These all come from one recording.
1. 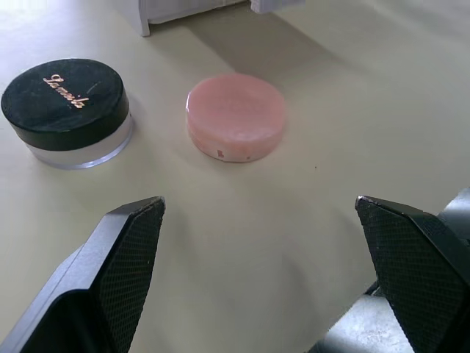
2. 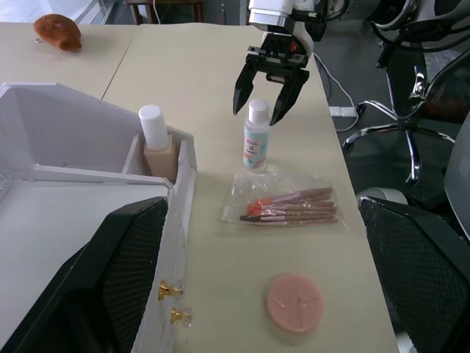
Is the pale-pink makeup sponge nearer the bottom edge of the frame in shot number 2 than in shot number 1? Yes
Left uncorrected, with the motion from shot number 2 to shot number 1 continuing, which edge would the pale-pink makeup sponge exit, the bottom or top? Top
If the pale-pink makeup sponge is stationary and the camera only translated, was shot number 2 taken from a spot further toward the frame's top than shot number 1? Yes
